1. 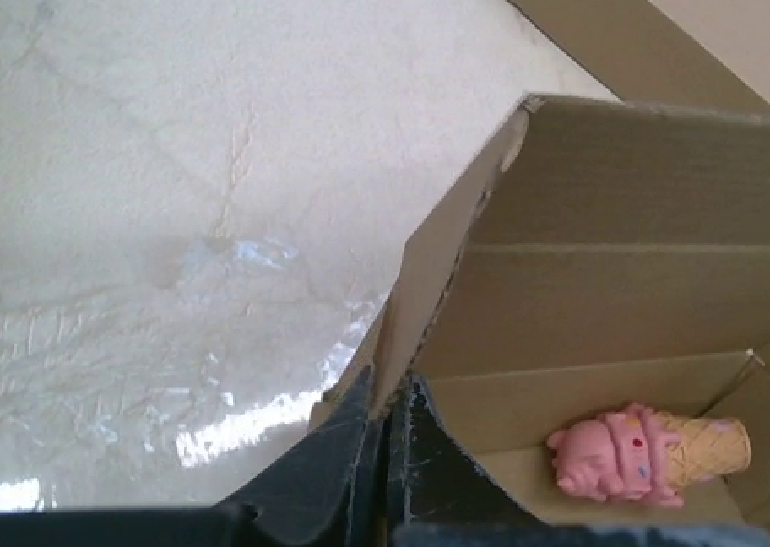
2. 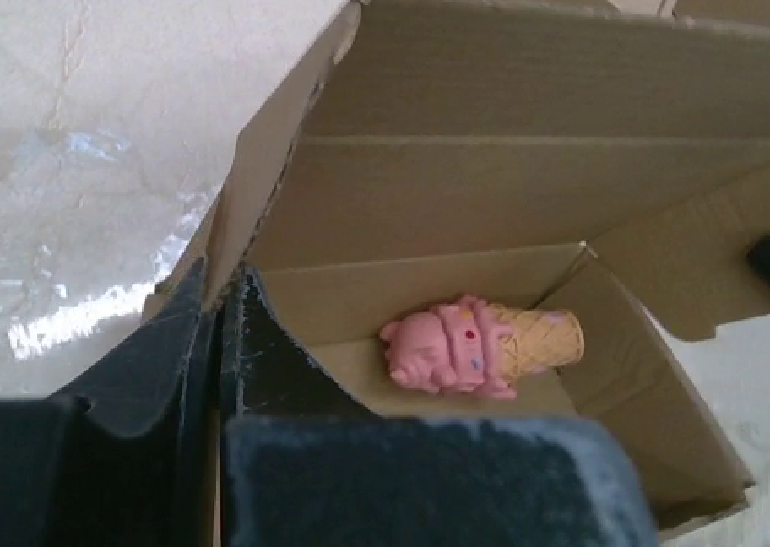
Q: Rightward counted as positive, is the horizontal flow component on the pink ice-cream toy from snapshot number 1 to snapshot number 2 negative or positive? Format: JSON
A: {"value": "negative"}
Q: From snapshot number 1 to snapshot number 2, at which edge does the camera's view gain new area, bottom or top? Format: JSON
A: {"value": "bottom"}
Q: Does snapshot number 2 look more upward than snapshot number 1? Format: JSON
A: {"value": "no"}
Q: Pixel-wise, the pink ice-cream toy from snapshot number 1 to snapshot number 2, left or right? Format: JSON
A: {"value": "left"}
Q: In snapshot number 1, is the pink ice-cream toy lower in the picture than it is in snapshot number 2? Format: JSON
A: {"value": "yes"}
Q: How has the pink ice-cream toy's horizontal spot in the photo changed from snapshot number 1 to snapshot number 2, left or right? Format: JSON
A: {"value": "left"}
